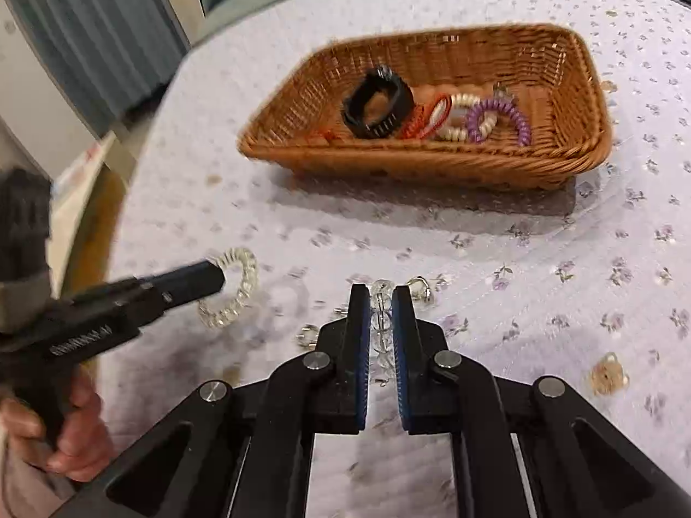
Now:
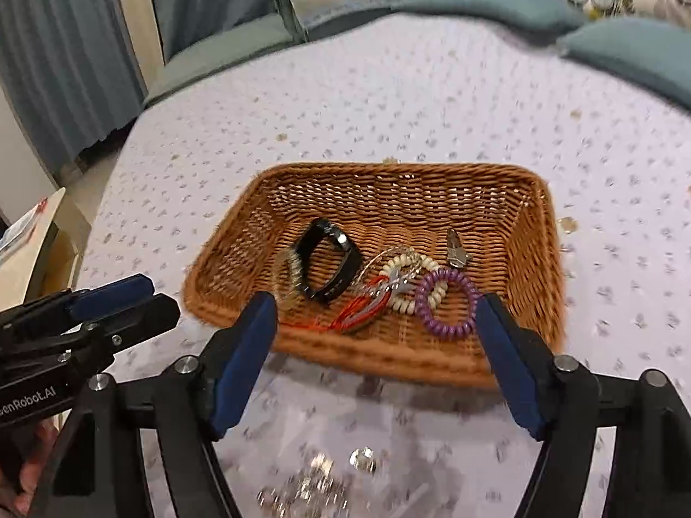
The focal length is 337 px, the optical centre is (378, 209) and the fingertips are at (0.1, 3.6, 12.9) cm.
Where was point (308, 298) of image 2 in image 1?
[363, 136]
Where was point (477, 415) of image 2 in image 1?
[536, 236]
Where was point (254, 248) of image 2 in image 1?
[310, 113]
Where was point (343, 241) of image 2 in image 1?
[395, 80]
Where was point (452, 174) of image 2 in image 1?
[494, 32]
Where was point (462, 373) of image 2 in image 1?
[517, 156]
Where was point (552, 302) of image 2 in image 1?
[598, 114]
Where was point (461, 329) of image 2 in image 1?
[514, 147]
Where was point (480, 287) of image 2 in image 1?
[528, 125]
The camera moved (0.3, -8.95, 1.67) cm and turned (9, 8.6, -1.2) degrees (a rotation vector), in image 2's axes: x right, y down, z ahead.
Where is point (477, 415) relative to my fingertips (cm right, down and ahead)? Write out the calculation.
Same point in image 1: (536, 236)
Lens distortion: too large to triangulate
Depth by eye ≈ 19.2 cm
Right of the camera ≈ 6.7 cm
Down from the camera ≈ 14.1 cm
Offset = (right, down, depth) - fingertips = (6.7, 14.1, 19.2) - (0.1, 3.6, 12.9) = (6.6, 10.5, 6.3) cm
Is that point where the fingertips would close? no
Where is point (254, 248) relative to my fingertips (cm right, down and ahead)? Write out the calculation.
Same point in image 1: (310, 113)
Lens distortion: too large to triangulate
Depth by eye ≈ 31.6 cm
Right of the camera ≈ -12.4 cm
Down from the camera ≈ 3.9 cm
Offset = (right, down, depth) - fingertips = (-12.4, 3.9, 31.6) - (0.1, 3.6, 12.9) = (-12.5, 0.3, 18.7) cm
Is that point where the fingertips would close? no
